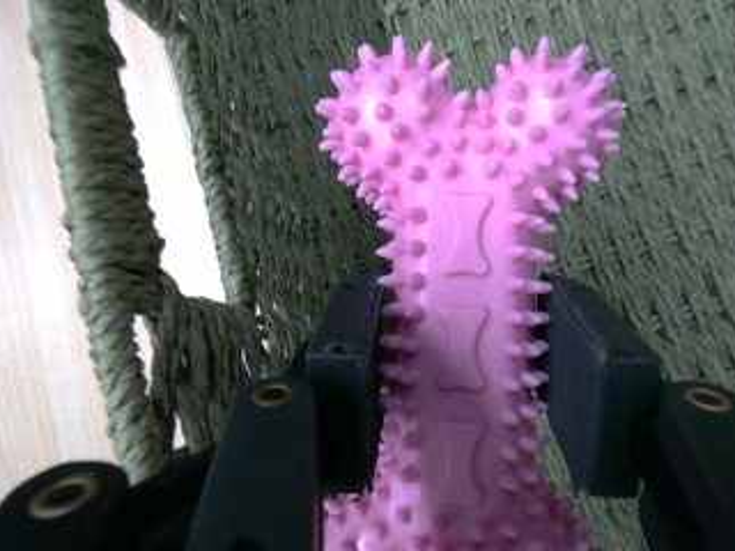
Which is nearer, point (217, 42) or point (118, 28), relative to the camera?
point (217, 42)

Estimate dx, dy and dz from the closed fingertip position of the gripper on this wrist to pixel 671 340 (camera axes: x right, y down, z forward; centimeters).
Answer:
(8.5, 1.6, 5.0)

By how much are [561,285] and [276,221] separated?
108mm

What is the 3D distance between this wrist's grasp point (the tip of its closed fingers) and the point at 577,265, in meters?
0.084

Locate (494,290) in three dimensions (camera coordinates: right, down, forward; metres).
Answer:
(0.019, 0.002, 0.072)

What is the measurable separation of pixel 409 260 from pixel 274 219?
10.1cm

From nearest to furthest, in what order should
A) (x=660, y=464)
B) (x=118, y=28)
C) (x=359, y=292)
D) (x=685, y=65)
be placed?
(x=660, y=464), (x=359, y=292), (x=685, y=65), (x=118, y=28)

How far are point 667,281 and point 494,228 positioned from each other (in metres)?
0.125

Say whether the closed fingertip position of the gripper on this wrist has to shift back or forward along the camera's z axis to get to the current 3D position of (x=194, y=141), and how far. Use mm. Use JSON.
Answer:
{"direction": "forward", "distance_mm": 30}

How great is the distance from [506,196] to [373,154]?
2.2cm

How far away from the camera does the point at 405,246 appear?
2.98 inches

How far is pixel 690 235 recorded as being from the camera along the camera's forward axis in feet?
0.532

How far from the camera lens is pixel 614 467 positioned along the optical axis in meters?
0.066

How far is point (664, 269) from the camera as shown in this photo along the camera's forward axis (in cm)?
16.4

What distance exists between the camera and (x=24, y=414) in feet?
0.793

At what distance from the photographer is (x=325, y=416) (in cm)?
7.0

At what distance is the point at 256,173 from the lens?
16.7cm

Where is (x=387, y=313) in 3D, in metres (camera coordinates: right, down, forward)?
(0.003, 0.006, 0.079)

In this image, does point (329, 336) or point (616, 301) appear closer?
point (329, 336)

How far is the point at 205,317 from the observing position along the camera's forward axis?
10.7 cm

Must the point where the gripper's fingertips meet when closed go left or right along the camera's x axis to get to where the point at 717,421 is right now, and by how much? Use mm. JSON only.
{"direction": "right", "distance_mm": 23}

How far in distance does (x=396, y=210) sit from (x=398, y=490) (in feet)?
0.140

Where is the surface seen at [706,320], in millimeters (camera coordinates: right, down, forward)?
(115, 15, 159)

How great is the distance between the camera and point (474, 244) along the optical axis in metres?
0.072

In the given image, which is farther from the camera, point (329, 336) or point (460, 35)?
point (460, 35)

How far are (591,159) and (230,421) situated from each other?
6.2cm

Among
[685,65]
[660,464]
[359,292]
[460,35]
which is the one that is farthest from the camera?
[460,35]
